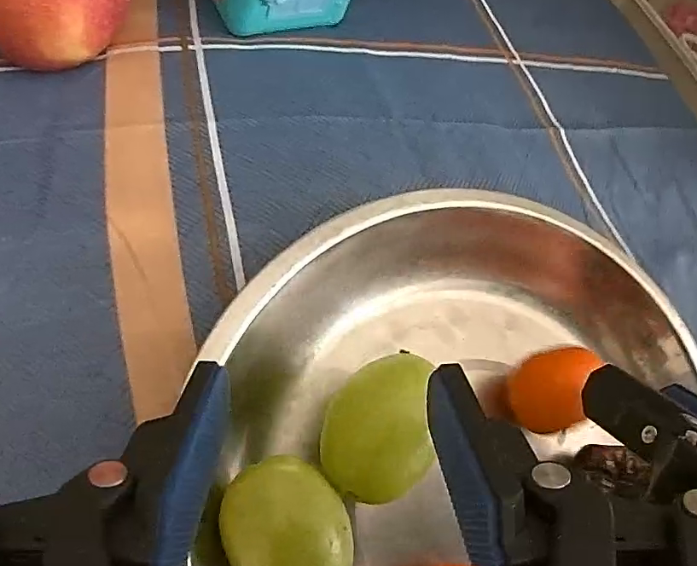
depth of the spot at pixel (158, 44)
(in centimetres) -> 22.7 cm.
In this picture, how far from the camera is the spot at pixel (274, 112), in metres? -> 0.226 m.
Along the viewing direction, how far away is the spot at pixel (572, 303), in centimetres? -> 22.4 cm.
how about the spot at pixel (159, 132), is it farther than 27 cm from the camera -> No.
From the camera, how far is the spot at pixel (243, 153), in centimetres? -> 21.1 cm.
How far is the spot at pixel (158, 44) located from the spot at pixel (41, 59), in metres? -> 0.060 m.
